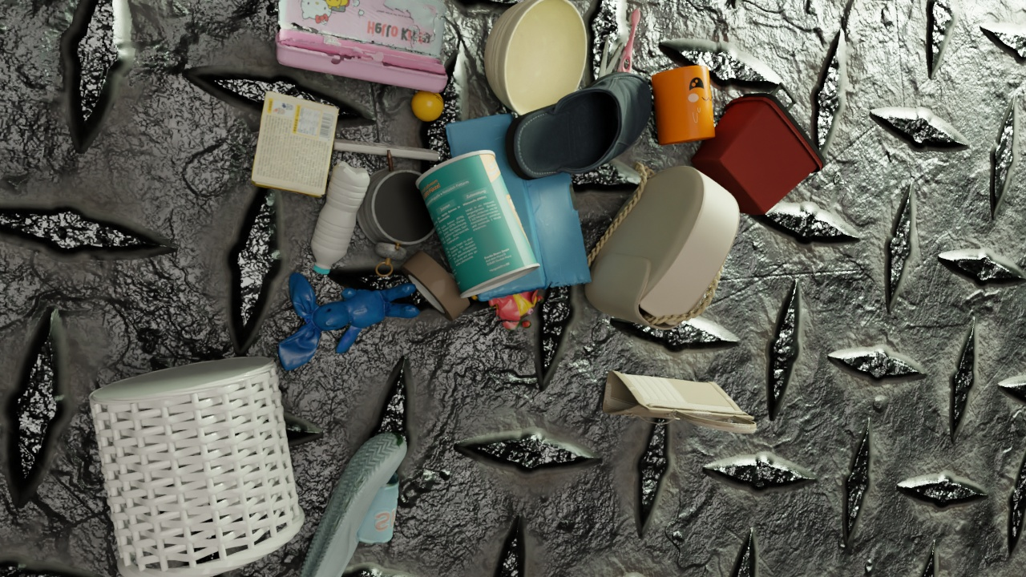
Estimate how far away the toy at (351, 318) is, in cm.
89.2
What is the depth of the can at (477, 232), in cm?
86.1
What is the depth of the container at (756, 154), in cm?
105.8
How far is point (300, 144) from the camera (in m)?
0.831
